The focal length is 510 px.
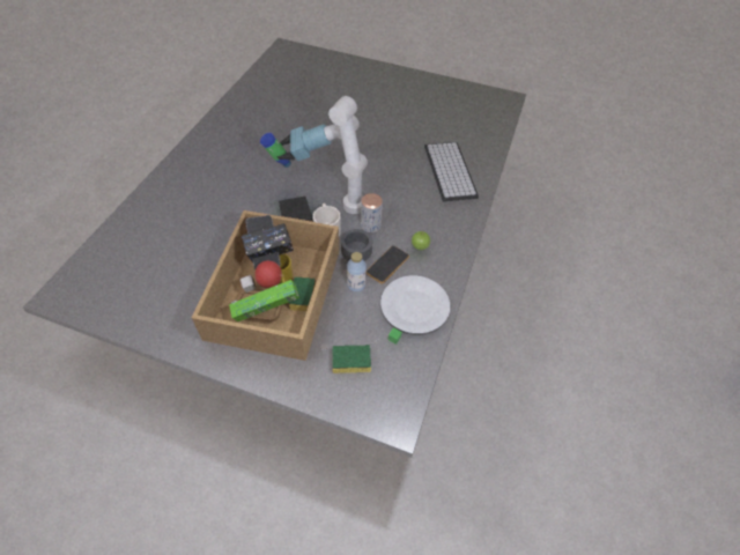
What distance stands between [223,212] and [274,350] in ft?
1.934

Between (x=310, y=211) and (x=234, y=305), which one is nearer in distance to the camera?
(x=234, y=305)

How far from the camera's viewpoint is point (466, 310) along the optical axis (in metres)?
2.284

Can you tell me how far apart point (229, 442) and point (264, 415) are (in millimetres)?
156

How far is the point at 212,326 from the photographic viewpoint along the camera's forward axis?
1342 mm

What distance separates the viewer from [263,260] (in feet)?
4.829

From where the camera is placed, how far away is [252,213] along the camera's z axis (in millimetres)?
1557

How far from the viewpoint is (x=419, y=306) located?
59.32 inches

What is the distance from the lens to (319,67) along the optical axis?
89.28 inches

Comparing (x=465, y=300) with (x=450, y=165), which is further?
(x=465, y=300)

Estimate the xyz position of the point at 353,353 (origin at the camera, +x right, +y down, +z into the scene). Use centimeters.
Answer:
(-4.5, 20.5, 137.4)

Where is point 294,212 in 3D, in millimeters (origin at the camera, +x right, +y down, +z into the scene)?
(-248, -214, 1665)

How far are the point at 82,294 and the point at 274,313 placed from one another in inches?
23.20

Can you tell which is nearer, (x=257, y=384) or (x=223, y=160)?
(x=257, y=384)

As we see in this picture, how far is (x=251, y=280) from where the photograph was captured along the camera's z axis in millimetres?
1467

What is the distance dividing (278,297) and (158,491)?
3.077 feet

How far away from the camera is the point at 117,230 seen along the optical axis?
1.658 metres
